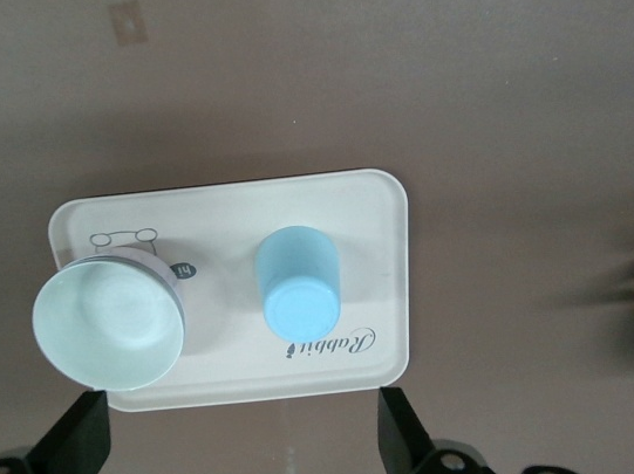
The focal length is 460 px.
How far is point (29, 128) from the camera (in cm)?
36.4
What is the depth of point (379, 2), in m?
0.336
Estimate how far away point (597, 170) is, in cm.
38.2
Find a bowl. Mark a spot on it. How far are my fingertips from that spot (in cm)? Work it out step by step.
Where the fingertips would meet: pixel (245, 396), depth ≈ 16.4 cm
Bowl: pixel (108, 327), depth ≈ 40.8 cm
Ahead = object depth − fingertip depth = 40.8 − 16.4 = 24.4 cm
Right of the fingertips ≈ -13.9 cm
Down from the fingertips ≈ 3.0 cm
Distance = √(ahead² + right² + down²) = √(24.4² + (-13.9)² + 3.0²) = 28.2 cm
